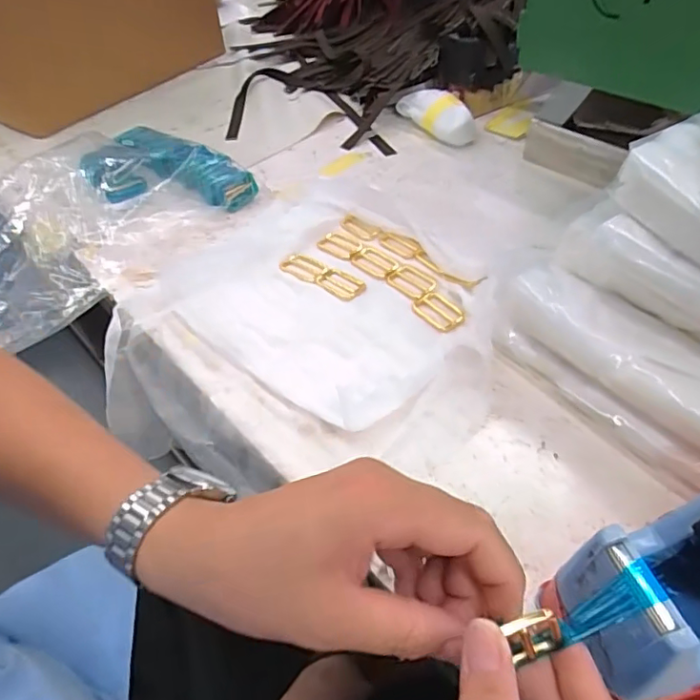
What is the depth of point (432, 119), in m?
0.694
